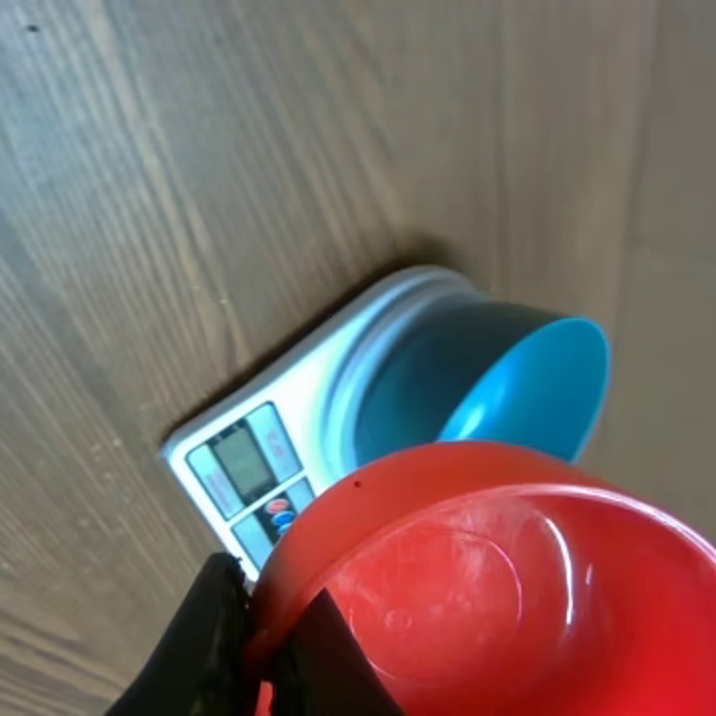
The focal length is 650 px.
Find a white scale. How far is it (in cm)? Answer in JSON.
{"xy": [261, 450], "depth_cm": 35.7}
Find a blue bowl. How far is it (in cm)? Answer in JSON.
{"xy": [448, 394], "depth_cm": 30.4}
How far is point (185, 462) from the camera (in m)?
0.334
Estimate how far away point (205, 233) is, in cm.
29.6
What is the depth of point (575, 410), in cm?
40.2
